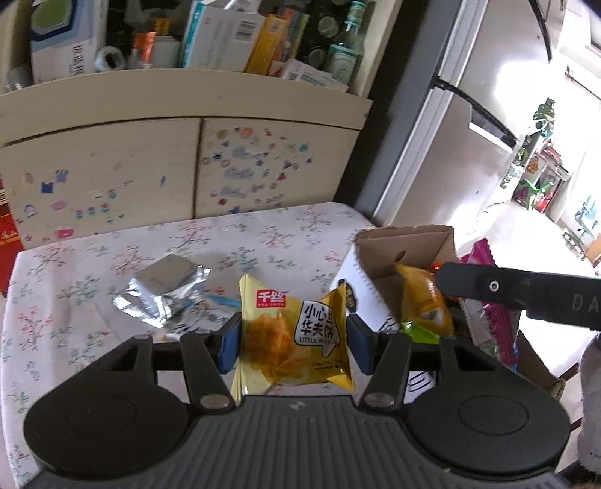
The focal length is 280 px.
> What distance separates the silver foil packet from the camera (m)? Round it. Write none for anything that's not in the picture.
About 0.24 metres.
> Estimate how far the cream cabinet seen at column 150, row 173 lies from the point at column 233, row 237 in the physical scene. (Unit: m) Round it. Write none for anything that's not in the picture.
About 0.14 metres.
